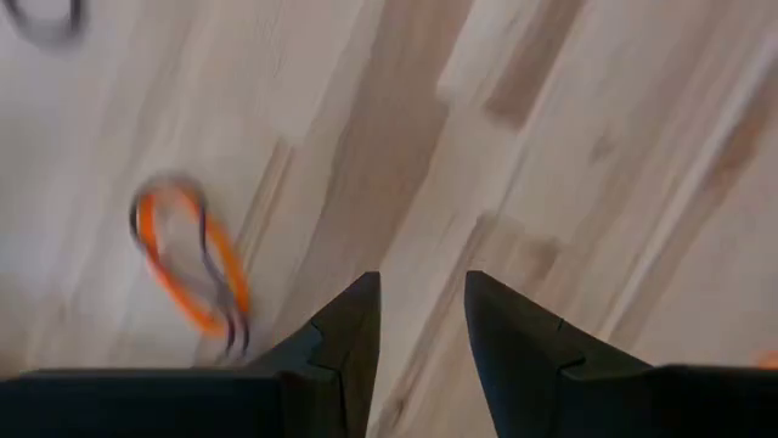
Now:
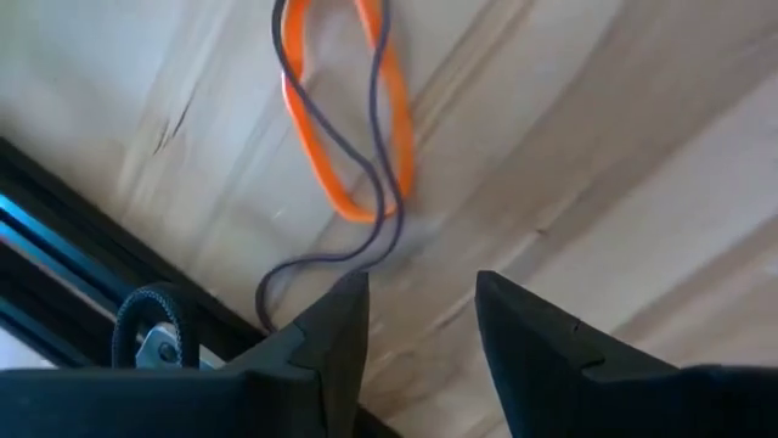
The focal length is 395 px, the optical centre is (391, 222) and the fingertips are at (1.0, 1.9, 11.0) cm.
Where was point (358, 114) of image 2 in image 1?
[197, 263]
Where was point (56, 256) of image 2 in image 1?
out of view
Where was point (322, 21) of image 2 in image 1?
[165, 214]
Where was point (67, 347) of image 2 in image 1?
out of view
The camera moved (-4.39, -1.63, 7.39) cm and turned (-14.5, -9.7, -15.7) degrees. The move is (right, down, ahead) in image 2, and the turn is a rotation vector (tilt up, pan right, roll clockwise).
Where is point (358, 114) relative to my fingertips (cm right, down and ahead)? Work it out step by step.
Same point in image 1: (197, 263)
Lens distortion: small
With the camera's turn undone = (197, 263) rotated by (14.5, 9.7, 15.7) degrees = (281, 121)
Parallax in x = 281 - 358 = -77 px
Pixels from centre = 281 - 391 = -110 px
Depth = (focal length * move right - pixels from centre * move ahead) / parallax = (395 * (-4.39) - (-110) * 7.39) / (-77) = (-1734.05 - (-812.9)) / (-77) = -921.15 / (-77) = 12.0 cm
Right of the camera = (x - centre x) * depth / focal length = (358 - 391) * 12.0 / 395 = -1.0 cm
Down from the camera = (y - centre y) * depth / focal length = (114 - 222) * 12.0 / 395 = -3.3 cm
Offset = (right, down, depth) - fingertips = (-1.0, -3.3, 12.0) - (1.0, 1.9, 11.0) = (-2.0, -5.2, 1.0) cm
Between the fingers? no
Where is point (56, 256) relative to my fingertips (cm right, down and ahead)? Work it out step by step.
Same point in image 1: out of view, so can't triangulate
Depth by eye ~ 15.1 cm
Right of the camera ~ -13.0 cm
Down from the camera ~ 1.3 cm
Offset = (right, down, depth) - fingertips = (-13.0, 1.3, 15.1) - (1.0, 1.9, 11.0) = (-14.0, -0.6, 4.1) cm
Between the fingers? no
